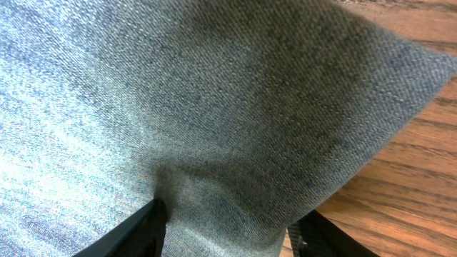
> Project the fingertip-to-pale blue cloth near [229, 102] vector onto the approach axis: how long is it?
0.6 centimeters.
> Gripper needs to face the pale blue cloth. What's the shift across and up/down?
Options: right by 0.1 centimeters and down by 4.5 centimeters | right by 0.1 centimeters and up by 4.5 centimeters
right by 0.1 centimeters and up by 4.5 centimeters
